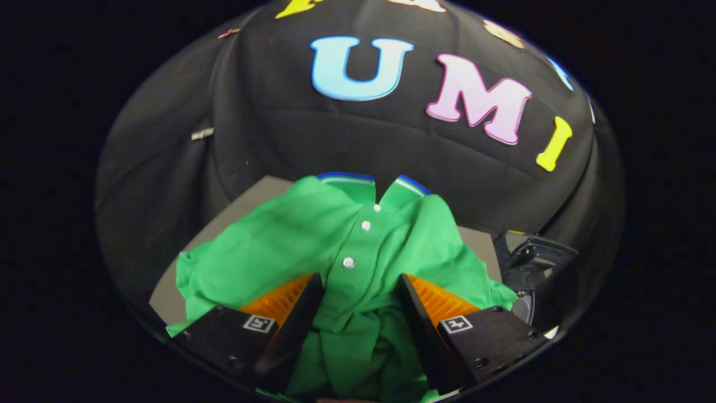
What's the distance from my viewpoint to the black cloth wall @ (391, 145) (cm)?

61.3

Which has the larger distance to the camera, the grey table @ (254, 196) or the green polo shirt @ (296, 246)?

grey table

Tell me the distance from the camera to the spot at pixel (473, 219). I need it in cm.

75.9

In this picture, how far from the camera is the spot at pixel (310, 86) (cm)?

47.6

